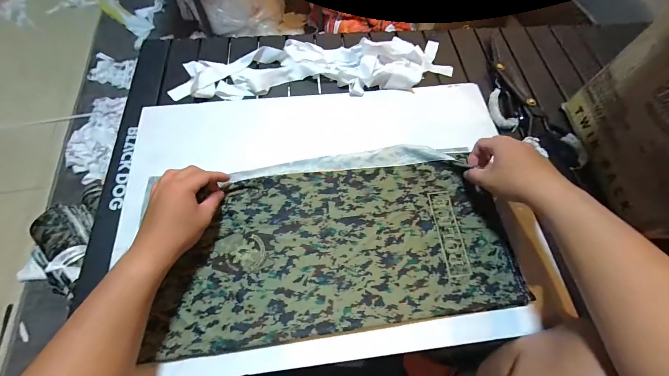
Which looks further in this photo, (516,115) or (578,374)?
(516,115)

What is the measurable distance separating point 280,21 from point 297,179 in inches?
46.42

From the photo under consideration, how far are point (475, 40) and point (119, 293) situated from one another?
0.761 meters

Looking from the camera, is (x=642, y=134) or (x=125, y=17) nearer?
(x=642, y=134)

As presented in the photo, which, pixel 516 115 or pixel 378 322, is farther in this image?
pixel 516 115

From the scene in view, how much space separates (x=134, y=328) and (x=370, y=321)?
0.260m

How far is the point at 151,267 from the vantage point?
1.022ft

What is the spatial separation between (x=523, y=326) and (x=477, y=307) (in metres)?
0.061

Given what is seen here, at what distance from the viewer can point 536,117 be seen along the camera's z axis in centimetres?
52.2

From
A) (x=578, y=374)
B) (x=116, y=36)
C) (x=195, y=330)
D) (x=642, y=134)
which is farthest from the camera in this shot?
(x=116, y=36)

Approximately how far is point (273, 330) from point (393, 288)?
0.165 m

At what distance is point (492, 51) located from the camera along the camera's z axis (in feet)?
1.990

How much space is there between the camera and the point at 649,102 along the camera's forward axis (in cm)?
40.0

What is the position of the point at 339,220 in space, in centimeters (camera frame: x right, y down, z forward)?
(0.8, 4.9, 42.2)

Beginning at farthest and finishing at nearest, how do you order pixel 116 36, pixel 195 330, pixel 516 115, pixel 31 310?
pixel 116 36 → pixel 31 310 → pixel 516 115 → pixel 195 330

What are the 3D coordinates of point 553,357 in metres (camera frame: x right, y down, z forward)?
(0.228, 0.177, 0.296)

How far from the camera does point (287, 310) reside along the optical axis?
368 mm

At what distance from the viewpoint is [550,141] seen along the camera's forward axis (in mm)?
506

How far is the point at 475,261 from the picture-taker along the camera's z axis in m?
0.404

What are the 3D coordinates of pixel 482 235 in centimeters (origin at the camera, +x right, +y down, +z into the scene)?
(21.9, 7.0, 42.0)

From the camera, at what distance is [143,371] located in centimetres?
33.0

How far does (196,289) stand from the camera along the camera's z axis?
37.3cm

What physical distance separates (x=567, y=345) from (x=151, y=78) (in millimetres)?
728
